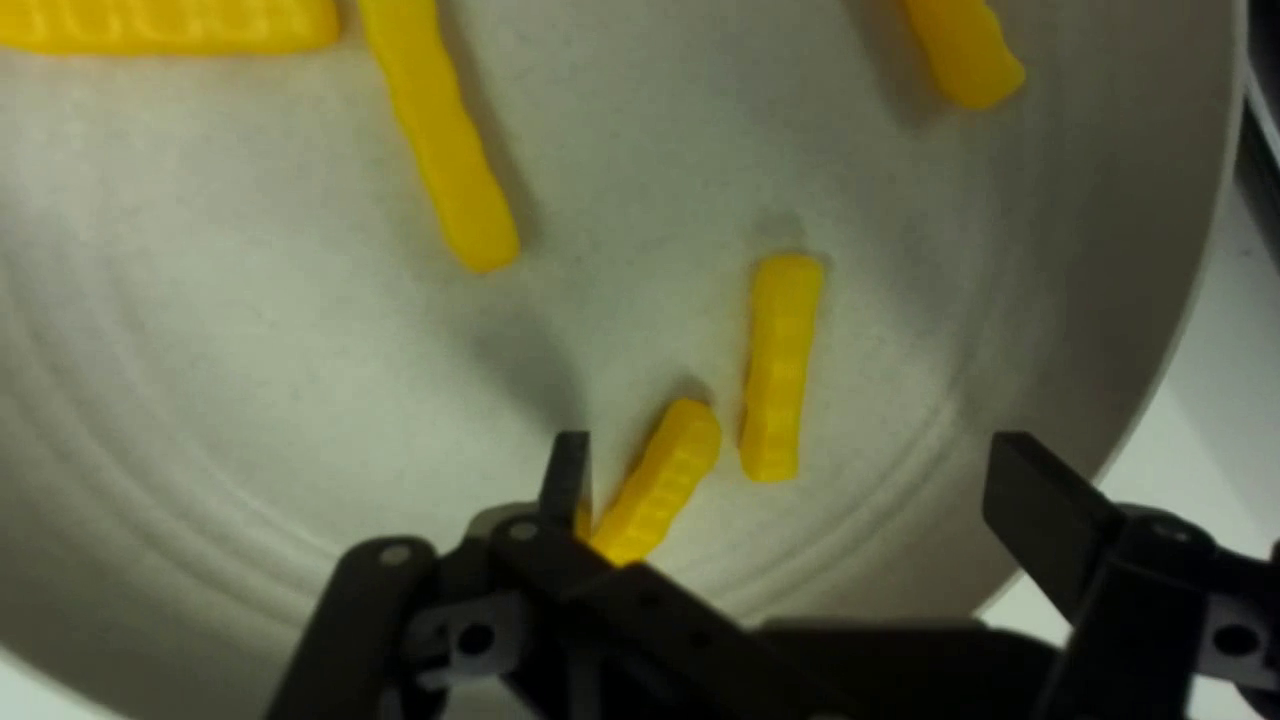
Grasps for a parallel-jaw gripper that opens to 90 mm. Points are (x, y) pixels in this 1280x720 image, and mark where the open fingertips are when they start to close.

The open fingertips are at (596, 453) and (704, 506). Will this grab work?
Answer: Yes

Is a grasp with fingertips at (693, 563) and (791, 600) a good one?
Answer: No

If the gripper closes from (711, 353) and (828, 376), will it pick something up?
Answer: Yes

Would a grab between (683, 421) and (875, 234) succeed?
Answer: No

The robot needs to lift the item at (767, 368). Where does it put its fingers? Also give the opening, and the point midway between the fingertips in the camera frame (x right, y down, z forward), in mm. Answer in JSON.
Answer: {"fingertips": [[695, 364], [839, 364]], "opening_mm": 34, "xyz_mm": [28, 0, 166]}

